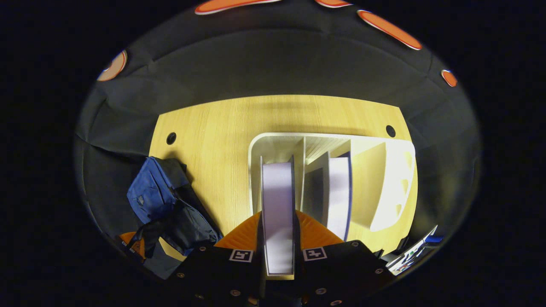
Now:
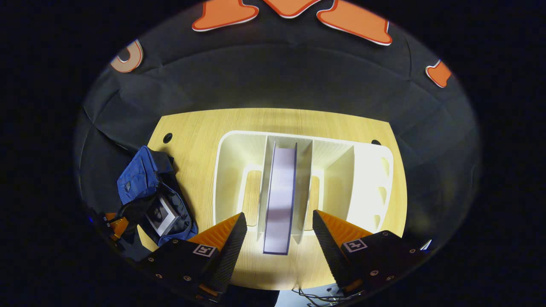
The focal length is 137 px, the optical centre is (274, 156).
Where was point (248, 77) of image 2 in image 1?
[262, 64]
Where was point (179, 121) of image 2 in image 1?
[180, 118]
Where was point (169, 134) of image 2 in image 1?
[173, 134]
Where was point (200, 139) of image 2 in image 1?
[209, 135]
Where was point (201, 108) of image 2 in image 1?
[204, 101]
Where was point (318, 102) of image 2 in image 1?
[335, 89]
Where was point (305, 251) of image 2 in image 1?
hidden
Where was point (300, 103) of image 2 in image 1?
[316, 90]
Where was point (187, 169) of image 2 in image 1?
[202, 173]
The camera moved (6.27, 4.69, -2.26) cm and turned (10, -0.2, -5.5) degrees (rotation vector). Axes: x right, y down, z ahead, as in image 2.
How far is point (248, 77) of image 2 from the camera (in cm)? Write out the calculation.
Match in image 1: (262, 64)
Lens distortion: too large to triangulate
Depth ≈ 29.3 cm
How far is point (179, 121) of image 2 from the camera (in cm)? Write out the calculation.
Match in image 1: (180, 118)
Lens distortion: too large to triangulate
Depth ≈ 48.4 cm
